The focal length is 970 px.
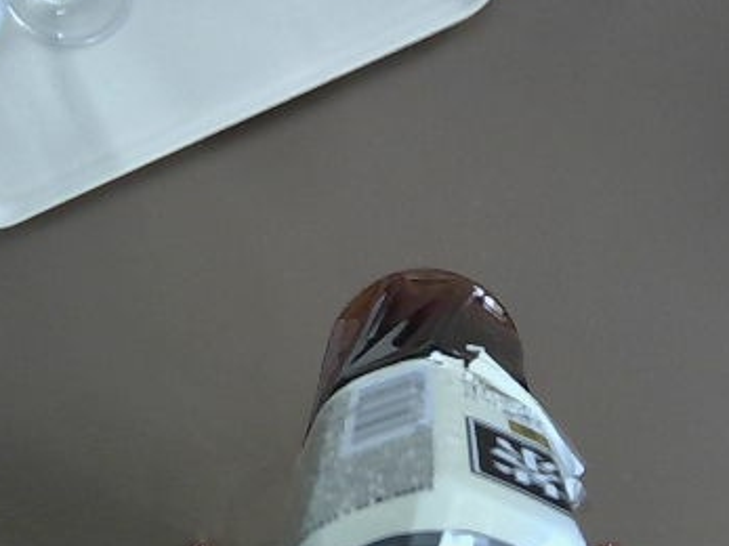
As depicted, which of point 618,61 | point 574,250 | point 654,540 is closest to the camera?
point 618,61

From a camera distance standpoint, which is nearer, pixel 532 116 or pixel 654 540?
pixel 532 116

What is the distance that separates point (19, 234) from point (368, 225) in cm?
18.1

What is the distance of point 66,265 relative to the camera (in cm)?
49.7

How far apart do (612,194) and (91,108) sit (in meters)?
0.251

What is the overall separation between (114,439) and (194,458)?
45mm

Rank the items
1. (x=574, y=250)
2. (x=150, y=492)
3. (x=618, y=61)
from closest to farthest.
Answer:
1. (x=618, y=61)
2. (x=574, y=250)
3. (x=150, y=492)

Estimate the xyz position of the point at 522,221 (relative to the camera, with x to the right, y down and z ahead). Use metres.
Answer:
(0.074, -0.024, 0.456)

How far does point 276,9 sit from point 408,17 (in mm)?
61

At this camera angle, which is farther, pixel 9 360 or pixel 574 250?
pixel 9 360

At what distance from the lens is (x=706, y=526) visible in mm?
490

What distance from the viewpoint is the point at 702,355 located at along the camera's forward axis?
1.522ft

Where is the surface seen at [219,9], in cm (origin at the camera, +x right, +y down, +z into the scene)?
(-6.7, -12.1, 44.4)

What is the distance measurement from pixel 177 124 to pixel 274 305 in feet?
0.331

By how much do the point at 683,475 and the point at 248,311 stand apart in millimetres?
230

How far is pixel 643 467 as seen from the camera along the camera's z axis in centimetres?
48.6

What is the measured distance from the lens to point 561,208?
45.2 cm

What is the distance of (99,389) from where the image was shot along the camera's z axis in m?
0.517

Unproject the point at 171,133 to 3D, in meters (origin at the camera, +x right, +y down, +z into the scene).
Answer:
(-0.093, -0.067, 0.465)

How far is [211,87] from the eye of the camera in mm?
455

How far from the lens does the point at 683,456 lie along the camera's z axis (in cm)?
48.1

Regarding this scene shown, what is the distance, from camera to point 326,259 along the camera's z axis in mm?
476

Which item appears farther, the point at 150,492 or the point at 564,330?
the point at 150,492
